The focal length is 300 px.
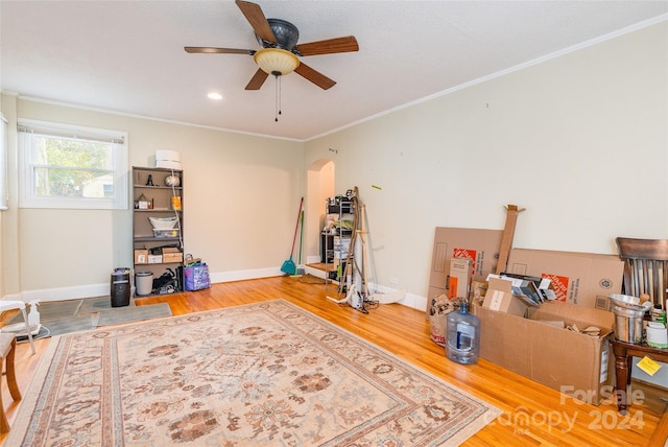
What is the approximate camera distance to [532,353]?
2338 mm

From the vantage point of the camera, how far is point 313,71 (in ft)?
8.46

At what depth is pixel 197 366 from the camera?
2512 mm

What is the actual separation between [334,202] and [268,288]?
1835 mm

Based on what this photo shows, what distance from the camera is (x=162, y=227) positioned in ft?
15.7

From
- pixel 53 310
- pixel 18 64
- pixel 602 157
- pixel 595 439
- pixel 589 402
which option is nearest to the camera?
pixel 595 439

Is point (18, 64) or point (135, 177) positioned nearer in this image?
point (18, 64)

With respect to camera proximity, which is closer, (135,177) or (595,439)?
(595,439)

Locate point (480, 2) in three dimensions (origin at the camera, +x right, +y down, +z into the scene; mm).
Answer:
(1013, -1524, 2088)

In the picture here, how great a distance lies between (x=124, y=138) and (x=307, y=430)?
487cm

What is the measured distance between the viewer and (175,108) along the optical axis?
4.32 m

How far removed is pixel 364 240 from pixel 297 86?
2388mm

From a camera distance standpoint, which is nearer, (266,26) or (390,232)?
(266,26)

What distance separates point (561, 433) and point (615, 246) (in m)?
1.56

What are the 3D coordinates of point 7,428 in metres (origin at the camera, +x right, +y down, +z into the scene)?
(-1.87, 1.17, 1.73)

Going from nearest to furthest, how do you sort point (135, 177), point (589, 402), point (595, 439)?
point (595, 439) < point (589, 402) < point (135, 177)

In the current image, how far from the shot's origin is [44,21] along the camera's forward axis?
2.36 metres

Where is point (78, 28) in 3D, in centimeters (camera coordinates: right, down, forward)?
(-207, -158, 246)

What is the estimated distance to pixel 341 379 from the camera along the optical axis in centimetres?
231

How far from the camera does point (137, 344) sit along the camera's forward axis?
2900 millimetres

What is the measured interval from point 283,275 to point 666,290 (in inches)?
206

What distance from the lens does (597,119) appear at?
253cm

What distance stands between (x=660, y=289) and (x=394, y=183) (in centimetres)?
281
